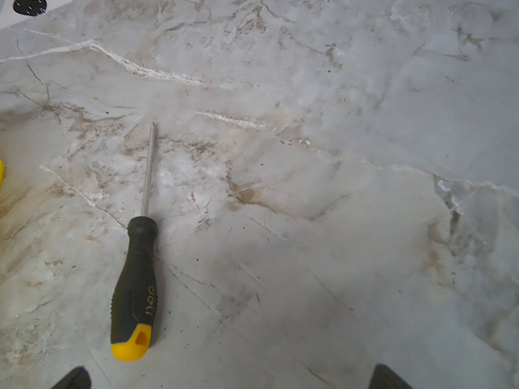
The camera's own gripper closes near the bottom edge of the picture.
### What's the spacing between the jaw tips and the screwdriver near (133, 308)?
9.4cm

